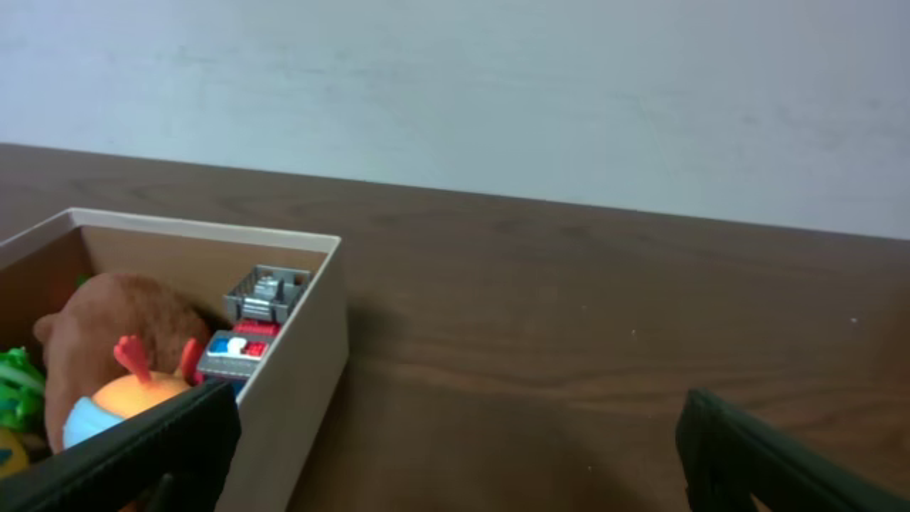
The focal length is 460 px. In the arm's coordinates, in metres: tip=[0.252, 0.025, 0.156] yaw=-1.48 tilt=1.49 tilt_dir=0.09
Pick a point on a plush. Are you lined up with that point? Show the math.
Plush: pixel (121, 305)
Spot straight below the gripper: below the picture
Gap right in the picture ≈ -0.172 m
Gap up in the picture ≈ 0.128 m
Picture right, in the arm's axes = (cos(yaw), sin(yaw)) = (cos(-1.48), sin(-1.48)) = (0.091, -0.996)
Picture up, in the arm's axes = (-sin(yaw), cos(yaw)) = (0.996, 0.091)
Move = gap right × picture right + gap up × picture up = -0.172 × (0.091, -0.996) + 0.128 × (0.996, 0.091) = (0.112, 0.183) m
New position = tip + move = (0.252, 0.025) + (0.112, 0.183) = (0.364, 0.208) m
Length of the move = √(0.112² + 0.183²) = 0.215 m
Lined up (within 0.02 m)? 0.215 ≥ 0.02, so no
